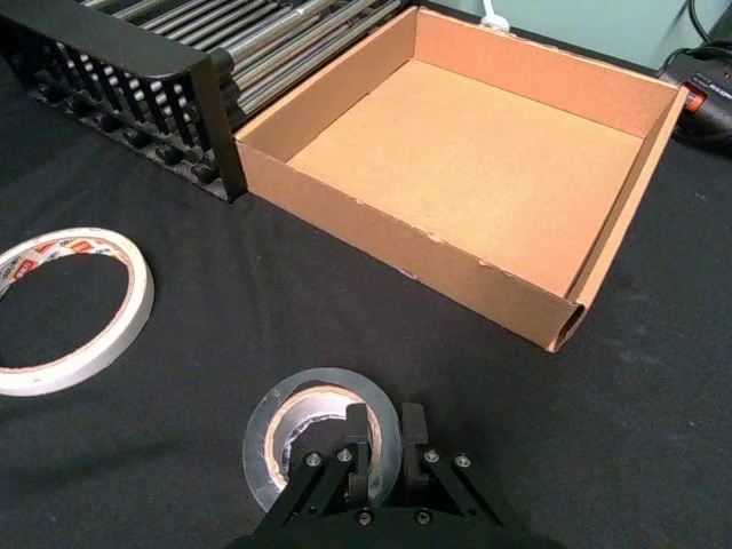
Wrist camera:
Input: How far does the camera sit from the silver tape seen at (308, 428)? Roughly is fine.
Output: 0.19m
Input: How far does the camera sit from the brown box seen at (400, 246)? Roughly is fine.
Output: 0.22m
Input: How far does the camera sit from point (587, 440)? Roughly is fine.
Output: 0.19m
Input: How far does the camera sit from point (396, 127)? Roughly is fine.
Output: 0.31m
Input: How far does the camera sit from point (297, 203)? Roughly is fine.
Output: 0.25m
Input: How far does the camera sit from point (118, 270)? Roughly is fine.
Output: 0.24m
